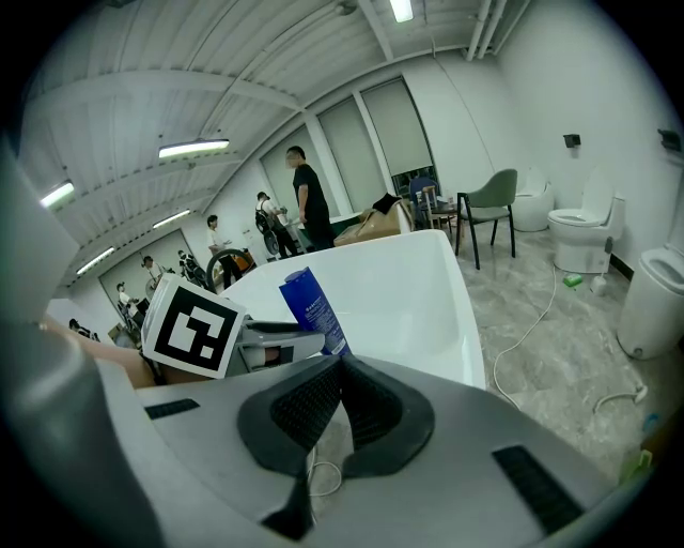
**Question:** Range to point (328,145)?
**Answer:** 2.563 meters.

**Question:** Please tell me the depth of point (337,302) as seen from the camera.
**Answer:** The camera is 1.049 meters from point (337,302).

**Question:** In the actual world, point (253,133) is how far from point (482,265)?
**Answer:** approx 4.287 meters

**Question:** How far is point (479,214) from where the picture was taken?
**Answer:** Estimated at 1.025 meters.

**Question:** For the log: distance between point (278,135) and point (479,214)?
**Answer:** Straight line: 3.751 meters.

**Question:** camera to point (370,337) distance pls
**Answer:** Close to 0.817 meters.

